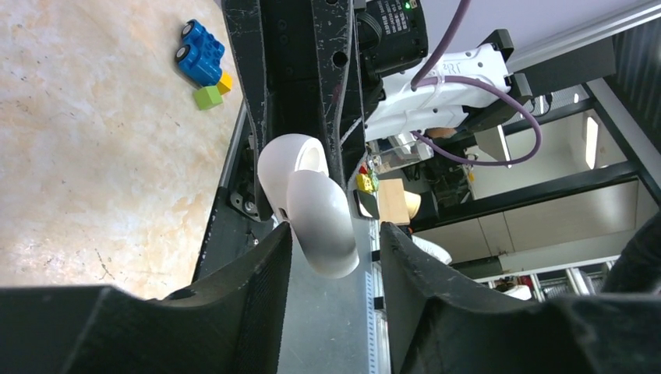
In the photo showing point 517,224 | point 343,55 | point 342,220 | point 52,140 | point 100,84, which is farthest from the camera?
point 517,224

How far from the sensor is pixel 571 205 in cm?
390.0

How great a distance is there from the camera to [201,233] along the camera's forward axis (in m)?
0.411

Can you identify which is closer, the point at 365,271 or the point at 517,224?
the point at 365,271

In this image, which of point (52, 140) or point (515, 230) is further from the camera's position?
point (515, 230)

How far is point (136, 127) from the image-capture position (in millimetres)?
370

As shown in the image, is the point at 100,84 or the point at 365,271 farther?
the point at 365,271

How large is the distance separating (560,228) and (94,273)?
4.687 metres

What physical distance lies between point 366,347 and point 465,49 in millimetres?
672

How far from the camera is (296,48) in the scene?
7.69 inches

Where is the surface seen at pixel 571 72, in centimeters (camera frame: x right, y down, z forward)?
(55.2, -26.9, 78.0)

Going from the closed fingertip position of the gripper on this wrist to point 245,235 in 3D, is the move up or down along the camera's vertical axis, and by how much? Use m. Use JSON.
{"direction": "down", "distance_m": 0.050}

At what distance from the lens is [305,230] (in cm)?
12.8

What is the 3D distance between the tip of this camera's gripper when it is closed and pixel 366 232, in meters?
0.765

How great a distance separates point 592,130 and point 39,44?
509.8 cm

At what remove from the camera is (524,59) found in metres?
0.714

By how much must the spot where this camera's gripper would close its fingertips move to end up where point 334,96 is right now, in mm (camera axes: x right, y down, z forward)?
(-1, -66, 22)

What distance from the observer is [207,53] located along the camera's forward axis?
46.0cm

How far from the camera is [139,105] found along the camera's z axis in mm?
383

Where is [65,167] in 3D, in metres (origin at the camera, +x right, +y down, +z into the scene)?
(-0.240, -0.018, 0.295)

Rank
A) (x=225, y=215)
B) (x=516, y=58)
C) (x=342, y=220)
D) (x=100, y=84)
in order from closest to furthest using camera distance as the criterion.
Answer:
(x=342, y=220), (x=100, y=84), (x=225, y=215), (x=516, y=58)

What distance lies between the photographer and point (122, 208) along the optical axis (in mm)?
332

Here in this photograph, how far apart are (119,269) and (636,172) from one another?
192.28 inches

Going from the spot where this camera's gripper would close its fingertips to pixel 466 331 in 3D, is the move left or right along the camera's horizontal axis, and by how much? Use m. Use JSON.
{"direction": "right", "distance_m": 0.020}

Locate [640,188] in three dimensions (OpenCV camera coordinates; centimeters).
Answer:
(337.2, 1.3, 368.8)

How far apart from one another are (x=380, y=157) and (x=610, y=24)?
0.640 metres

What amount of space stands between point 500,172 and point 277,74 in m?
4.709
